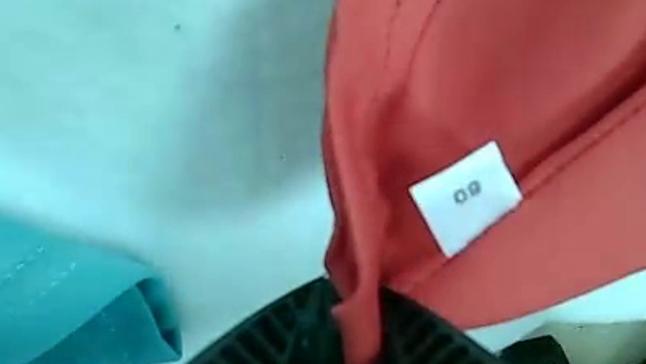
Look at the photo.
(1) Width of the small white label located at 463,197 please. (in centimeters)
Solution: About 2.0cm
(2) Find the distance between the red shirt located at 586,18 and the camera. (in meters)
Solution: About 0.140m
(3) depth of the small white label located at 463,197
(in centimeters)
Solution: About 15.2cm
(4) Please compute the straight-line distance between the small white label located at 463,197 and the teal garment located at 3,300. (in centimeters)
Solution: About 9.2cm
